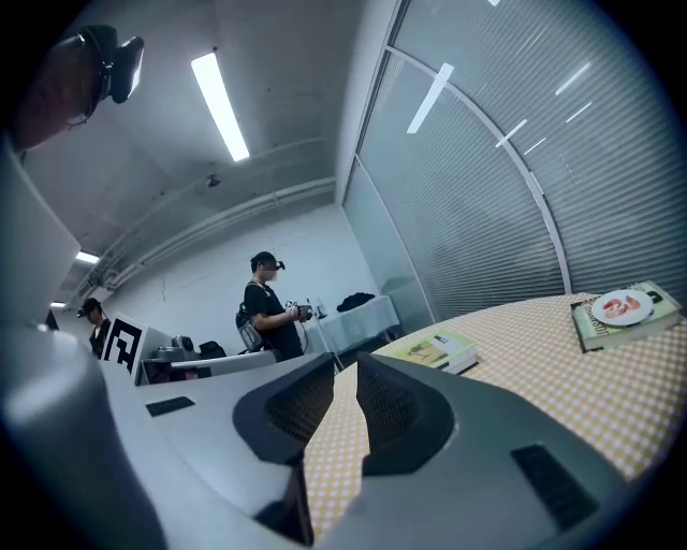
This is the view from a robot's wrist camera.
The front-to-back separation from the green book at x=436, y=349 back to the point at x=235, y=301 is 201cm.
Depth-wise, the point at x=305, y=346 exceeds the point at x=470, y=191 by 127cm.
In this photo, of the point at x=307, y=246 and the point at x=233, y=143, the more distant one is the point at x=307, y=246.
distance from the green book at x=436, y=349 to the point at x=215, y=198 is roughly 344cm
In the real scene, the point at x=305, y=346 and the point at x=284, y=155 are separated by 284cm, point to point.
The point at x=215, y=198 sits 221cm from the camera.
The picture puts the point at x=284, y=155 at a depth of 214cm.
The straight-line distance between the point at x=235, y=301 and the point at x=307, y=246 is 153cm.
